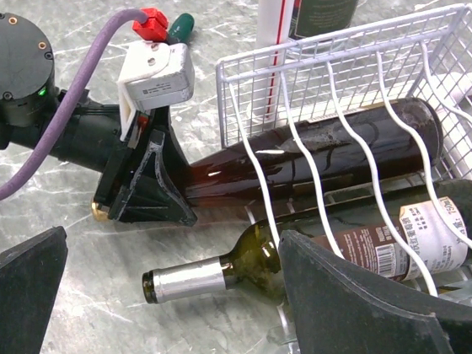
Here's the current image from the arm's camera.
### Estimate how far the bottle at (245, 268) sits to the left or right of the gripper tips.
5.5 centimeters to the right or so.

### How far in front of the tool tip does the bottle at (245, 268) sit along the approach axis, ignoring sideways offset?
Close to 6.4 centimeters.

